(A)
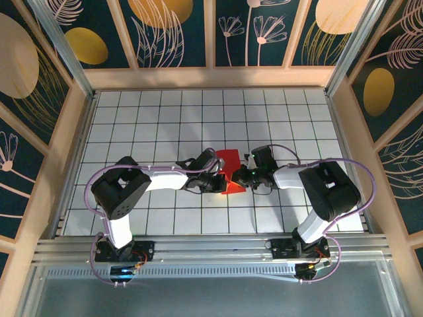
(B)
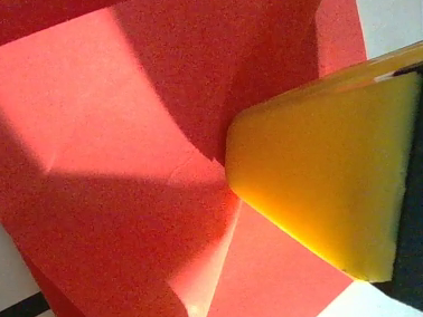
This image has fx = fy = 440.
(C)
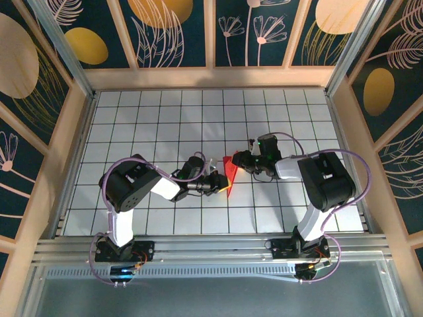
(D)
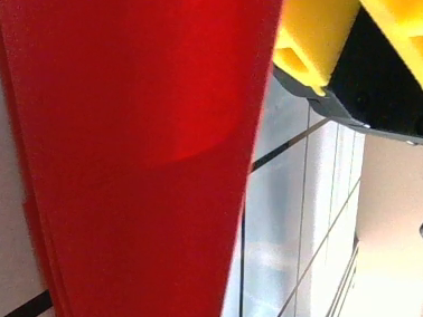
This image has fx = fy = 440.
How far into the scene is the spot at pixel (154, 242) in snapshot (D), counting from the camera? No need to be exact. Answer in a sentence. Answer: The z-distance from the camera to the spot at pixel (154, 242) in snapshot (D) is 9cm.
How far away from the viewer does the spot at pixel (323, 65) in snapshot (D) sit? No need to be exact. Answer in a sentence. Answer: Seen from the camera, the spot at pixel (323, 65) in snapshot (D) lies at a depth of 12cm.
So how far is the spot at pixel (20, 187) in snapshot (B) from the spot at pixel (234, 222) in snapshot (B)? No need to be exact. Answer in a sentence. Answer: distance from the spot at pixel (20, 187) in snapshot (B) to the spot at pixel (234, 222) in snapshot (B) is roughly 5cm
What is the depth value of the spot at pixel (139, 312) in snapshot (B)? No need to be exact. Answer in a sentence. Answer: The spot at pixel (139, 312) in snapshot (B) sits 9cm from the camera.
